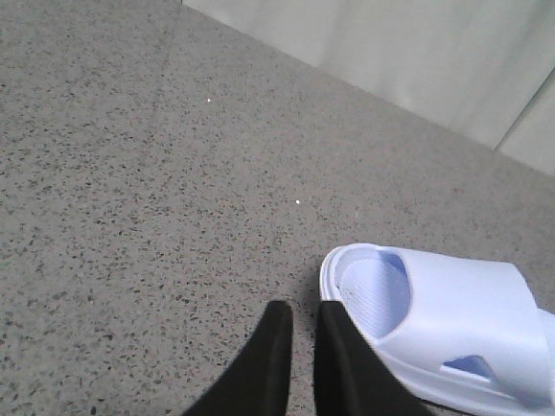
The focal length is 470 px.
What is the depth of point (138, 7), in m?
0.496
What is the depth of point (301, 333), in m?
0.267
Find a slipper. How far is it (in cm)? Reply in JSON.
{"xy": [456, 327], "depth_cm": 25.5}
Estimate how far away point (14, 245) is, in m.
0.234
